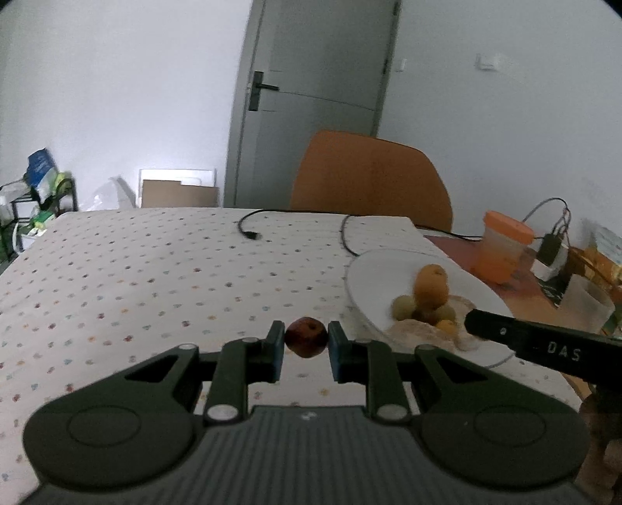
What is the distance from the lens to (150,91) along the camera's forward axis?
47.31 inches

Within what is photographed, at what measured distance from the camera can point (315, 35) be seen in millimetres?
1264

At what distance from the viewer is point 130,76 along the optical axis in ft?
3.663

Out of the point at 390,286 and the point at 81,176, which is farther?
the point at 81,176

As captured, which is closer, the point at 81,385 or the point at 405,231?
the point at 81,385

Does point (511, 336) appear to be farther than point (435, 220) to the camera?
No

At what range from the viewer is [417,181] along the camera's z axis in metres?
0.756

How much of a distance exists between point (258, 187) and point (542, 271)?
1.483 meters

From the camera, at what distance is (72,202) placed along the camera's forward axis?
1.301 meters

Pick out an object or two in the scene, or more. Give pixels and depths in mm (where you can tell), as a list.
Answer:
- black cable (251,235)
- small dark red fruit (306,336): 140 mm
- tablecloth (136,280): 276 mm
- white plate (373,272): 326 mm

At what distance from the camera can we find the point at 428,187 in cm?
75.1

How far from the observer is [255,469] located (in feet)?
0.135

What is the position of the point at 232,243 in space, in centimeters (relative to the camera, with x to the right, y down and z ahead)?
(-10.5, -2.3, 38.5)

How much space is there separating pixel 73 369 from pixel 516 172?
1147mm

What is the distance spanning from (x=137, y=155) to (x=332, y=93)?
117.8cm

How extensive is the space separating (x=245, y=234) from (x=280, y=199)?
134.4 cm

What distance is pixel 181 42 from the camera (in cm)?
111.1

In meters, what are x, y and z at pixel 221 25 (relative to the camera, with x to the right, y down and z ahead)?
(-0.479, -1.270, 1.121)
